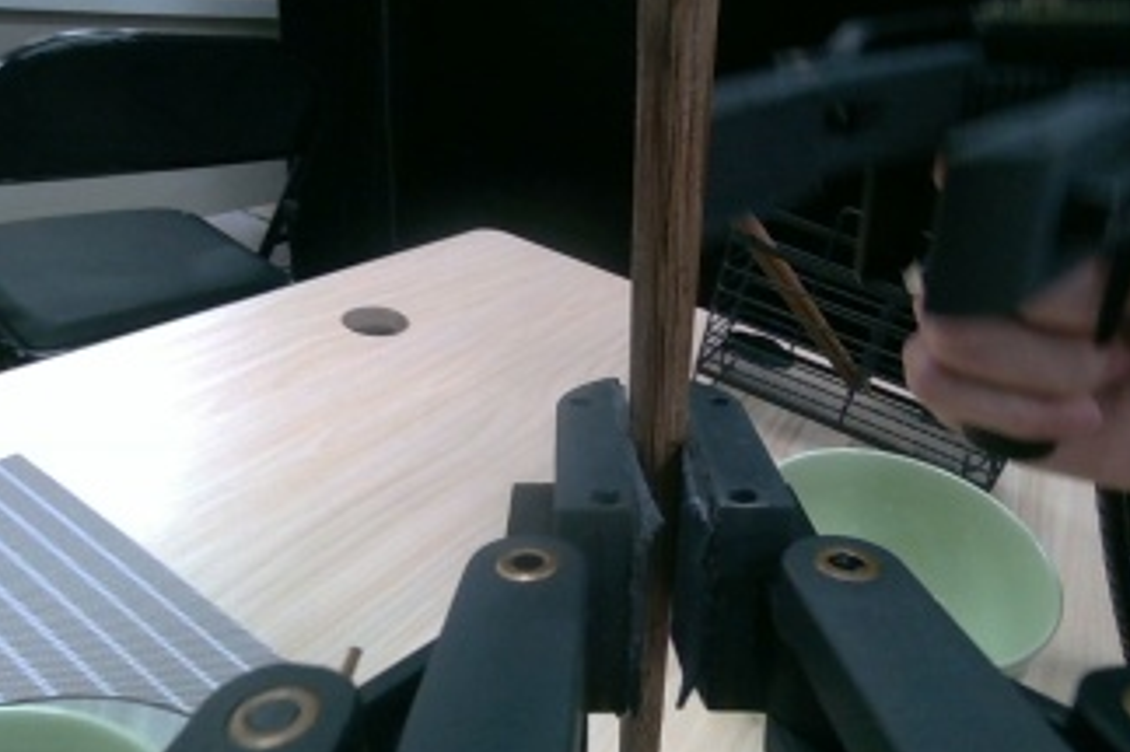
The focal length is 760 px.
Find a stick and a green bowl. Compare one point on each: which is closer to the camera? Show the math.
Stick: pixel (666, 389), depth ≈ 8.0 cm
Green bowl: pixel (876, 494), depth ≈ 35.7 cm
Comparison: 8.0 < 35.7
Closer to the camera: stick
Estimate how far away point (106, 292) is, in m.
0.997
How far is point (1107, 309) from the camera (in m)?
0.172
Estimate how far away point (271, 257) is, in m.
1.221
